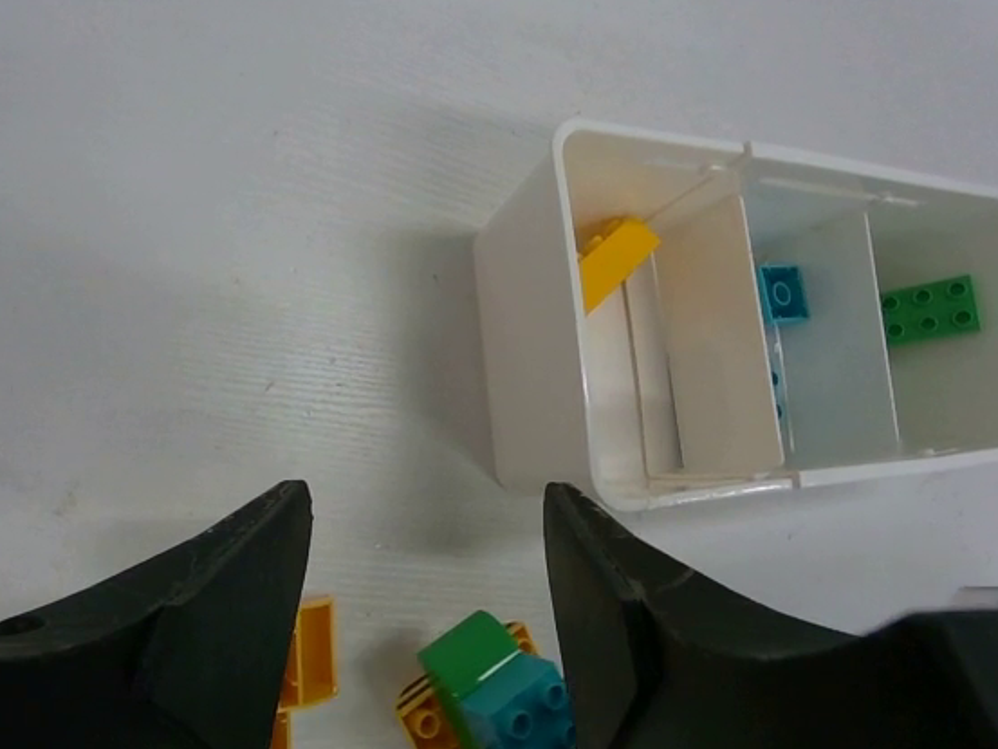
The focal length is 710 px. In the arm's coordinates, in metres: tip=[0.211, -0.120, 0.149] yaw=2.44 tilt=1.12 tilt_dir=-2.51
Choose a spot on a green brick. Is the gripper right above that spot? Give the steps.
Green brick: at (939, 309)
Spot straight below the gripper: (292, 521)
Offset right in the image ≈ 0.340 m
Offset up in the image ≈ 0.116 m
Image right, in the arm's axes = (cos(yaw), sin(yaw)) = (cos(2.44), sin(2.44)) = (-0.764, 0.645)
Image up, in the arm's axes = (-sin(yaw), cos(yaw)) = (-0.645, -0.764)
Move = offset right · image right + offset up · image up = 0.340 · (-0.764, 0.645) + 0.116 · (-0.645, -0.764) = (-0.335, 0.131) m
Goal = tip + move = (0.211, -0.120) + (-0.335, 0.131) = (-0.124, 0.011) m
Length of the move = √((-0.335)² + 0.131²) = 0.360 m
Lined up (within 0.02 m)? 0.360 ≥ 0.02, so no
